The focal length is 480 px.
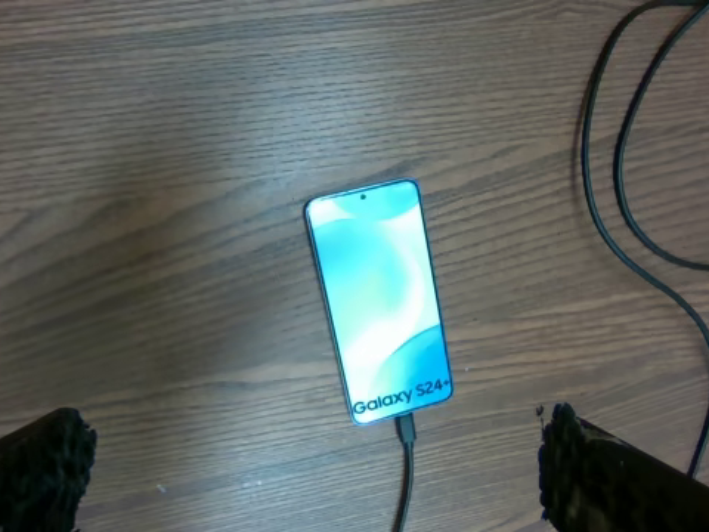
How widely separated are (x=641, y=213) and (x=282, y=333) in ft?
0.908

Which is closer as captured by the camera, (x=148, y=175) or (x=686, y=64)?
(x=148, y=175)

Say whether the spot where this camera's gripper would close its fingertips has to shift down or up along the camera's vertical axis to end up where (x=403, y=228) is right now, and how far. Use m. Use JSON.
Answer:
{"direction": "up", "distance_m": 0.058}

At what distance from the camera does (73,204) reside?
0.888 feet

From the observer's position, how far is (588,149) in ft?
1.123

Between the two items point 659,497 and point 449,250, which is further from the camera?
point 449,250

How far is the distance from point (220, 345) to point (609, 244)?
0.905 feet

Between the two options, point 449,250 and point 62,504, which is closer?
point 62,504

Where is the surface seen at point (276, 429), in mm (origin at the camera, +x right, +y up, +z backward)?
(-53, -111, -324)

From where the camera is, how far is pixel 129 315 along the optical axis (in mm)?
288

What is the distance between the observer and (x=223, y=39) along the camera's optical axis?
0.277m

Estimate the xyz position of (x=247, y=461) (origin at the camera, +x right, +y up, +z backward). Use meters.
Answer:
(-0.074, -0.134, -0.323)

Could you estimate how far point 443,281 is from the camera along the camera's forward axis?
33.7 cm

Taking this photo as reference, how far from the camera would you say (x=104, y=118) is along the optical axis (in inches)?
10.54

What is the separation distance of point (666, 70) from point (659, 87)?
0.042 ft

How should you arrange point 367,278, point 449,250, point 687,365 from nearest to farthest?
1. point 367,278
2. point 449,250
3. point 687,365

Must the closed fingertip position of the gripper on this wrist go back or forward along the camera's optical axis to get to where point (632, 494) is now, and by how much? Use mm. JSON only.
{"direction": "back", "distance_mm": 21}

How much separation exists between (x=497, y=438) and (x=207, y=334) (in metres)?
0.229

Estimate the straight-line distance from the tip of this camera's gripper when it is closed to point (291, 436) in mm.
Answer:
250

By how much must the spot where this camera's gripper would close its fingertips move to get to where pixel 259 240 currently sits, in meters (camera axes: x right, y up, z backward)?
(-0.053, 0.050, -0.206)

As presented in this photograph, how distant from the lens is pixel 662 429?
40.7 cm

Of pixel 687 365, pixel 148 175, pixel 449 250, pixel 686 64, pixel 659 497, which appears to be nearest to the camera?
pixel 659 497

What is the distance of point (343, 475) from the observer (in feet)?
1.123

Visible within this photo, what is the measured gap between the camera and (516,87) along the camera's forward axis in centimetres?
32.7

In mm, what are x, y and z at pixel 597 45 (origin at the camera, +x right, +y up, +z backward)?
(165, 150, -336)

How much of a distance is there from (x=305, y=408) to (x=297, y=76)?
0.710 feet

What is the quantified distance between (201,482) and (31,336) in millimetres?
145
